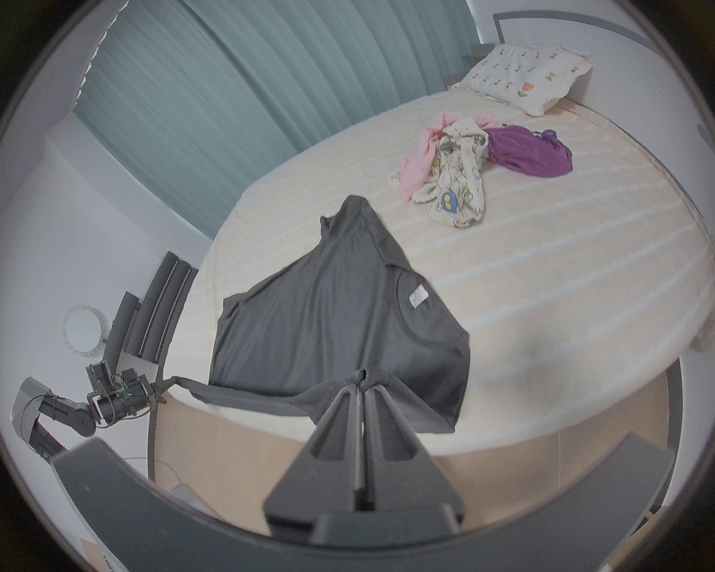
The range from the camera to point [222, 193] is 1736 millimeters.
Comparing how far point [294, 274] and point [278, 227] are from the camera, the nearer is point [294, 274].
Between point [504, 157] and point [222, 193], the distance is 2416 millimeters.
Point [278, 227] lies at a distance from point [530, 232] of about 712 millimeters.
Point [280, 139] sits 1293 millimeters from the camera.
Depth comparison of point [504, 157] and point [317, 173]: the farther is point [317, 173].
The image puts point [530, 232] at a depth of 257 millimeters.
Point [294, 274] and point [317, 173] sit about 540 millimeters from each other.
